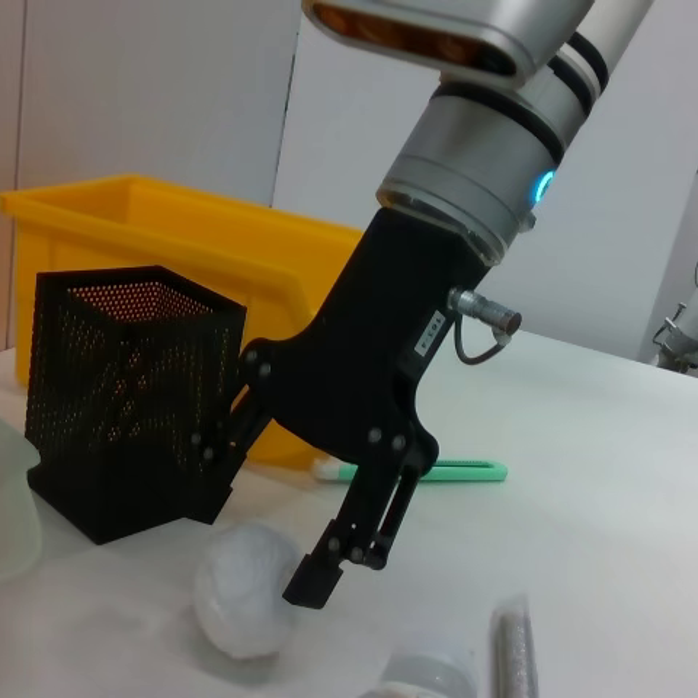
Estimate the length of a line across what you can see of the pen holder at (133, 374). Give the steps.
Physical span ≈ 13.6 cm
Edge pixels: (123, 536), (143, 268)
Apparent span = √((143 - 123)² + (536 - 268)²) = 269 px
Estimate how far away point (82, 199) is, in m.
0.564
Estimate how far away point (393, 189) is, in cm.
32.0
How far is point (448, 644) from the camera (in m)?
0.384
